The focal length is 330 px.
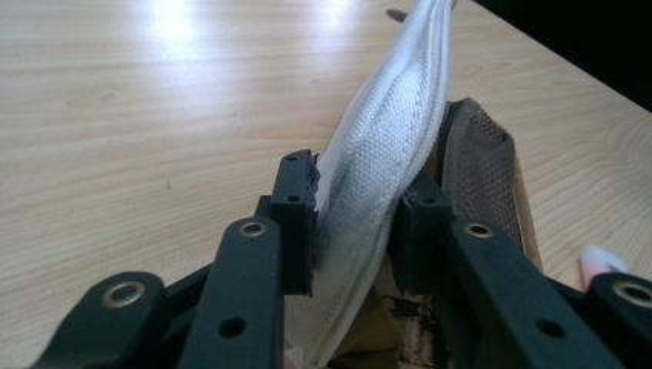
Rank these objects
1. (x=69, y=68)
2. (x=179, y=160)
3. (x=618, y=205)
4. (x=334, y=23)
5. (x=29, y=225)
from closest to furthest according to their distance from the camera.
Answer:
1. (x=29, y=225)
2. (x=179, y=160)
3. (x=69, y=68)
4. (x=618, y=205)
5. (x=334, y=23)

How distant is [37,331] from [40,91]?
16.1 cm

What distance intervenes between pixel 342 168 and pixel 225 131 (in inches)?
6.34

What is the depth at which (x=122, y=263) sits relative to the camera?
0.156m

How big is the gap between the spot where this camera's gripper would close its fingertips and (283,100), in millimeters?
181

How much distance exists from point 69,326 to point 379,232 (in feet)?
0.216

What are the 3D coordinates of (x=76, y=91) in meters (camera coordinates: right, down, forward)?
(-0.168, -0.063, 0.222)

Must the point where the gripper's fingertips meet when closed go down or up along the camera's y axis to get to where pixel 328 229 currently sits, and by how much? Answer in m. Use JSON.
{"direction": "down", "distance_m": 0.017}

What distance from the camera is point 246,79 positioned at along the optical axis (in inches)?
11.04

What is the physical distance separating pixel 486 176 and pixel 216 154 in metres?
0.166

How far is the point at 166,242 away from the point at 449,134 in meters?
0.171

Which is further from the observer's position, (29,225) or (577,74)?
(577,74)

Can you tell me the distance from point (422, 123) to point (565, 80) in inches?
20.11

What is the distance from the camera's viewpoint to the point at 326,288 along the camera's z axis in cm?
9.4

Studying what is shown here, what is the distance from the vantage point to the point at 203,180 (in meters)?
0.200

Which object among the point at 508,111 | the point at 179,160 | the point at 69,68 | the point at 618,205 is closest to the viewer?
the point at 179,160

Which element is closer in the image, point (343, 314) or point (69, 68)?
point (343, 314)

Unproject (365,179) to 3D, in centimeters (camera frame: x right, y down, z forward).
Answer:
(1.0, -0.2, 9.0)

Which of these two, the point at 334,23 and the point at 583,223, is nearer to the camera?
the point at 583,223

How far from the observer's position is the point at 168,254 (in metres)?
0.165

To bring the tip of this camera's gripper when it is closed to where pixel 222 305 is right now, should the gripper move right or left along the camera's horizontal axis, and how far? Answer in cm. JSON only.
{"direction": "left", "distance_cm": 2.2}

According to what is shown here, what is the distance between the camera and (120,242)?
16.3 centimetres

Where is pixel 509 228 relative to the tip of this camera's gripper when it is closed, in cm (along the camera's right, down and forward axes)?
(9.3, 2.8, 6.9)

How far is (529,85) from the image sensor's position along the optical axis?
0.427m

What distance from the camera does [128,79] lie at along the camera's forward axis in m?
0.243

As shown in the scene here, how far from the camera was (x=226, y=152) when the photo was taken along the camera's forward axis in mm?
219

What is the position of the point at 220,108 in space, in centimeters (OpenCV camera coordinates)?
(-7.8, -5.7, 24.7)
